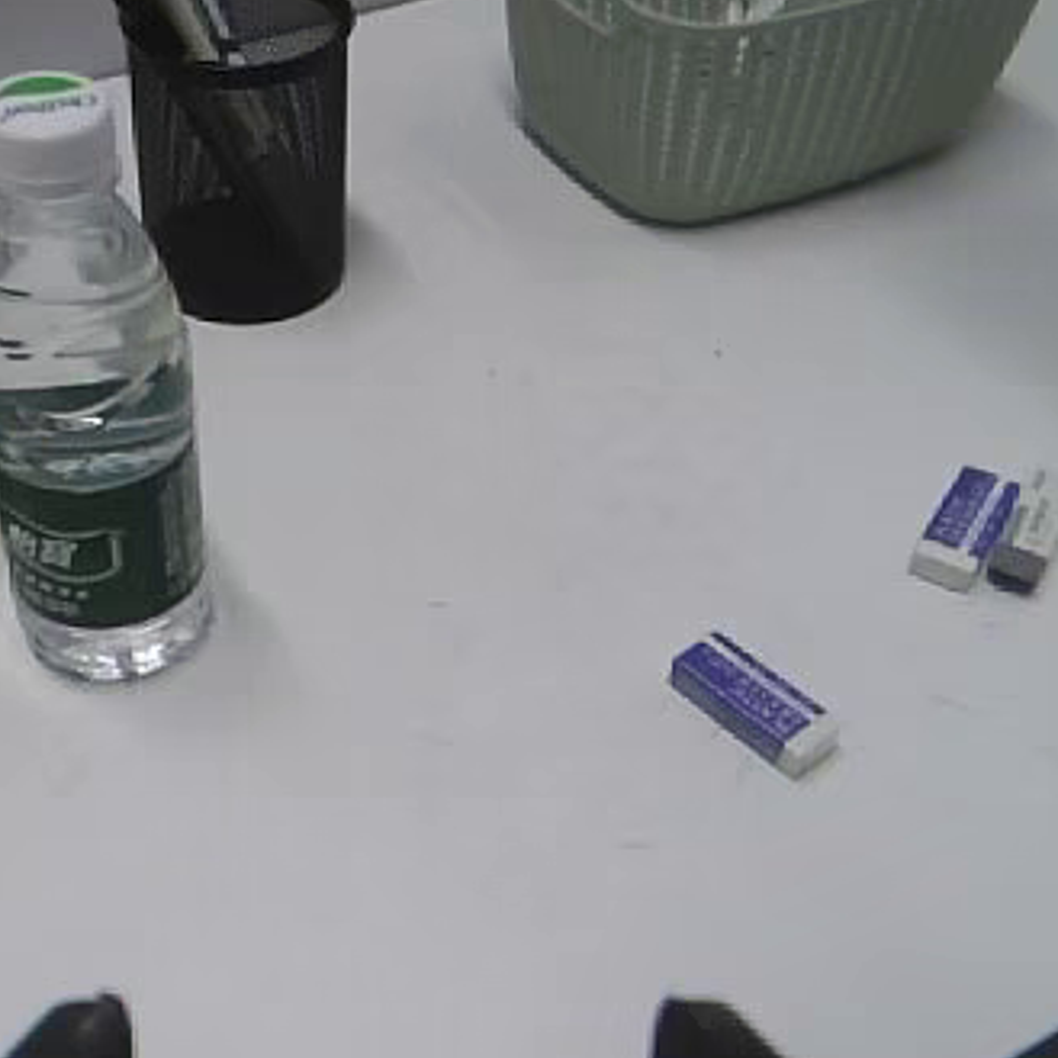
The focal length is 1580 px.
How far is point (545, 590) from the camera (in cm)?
50.6
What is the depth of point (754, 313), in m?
0.607
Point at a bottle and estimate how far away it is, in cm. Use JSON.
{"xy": [75, 329], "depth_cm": 39.2}
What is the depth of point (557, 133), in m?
0.668
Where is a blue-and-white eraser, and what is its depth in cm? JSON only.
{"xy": [718, 673], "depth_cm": 46.7}
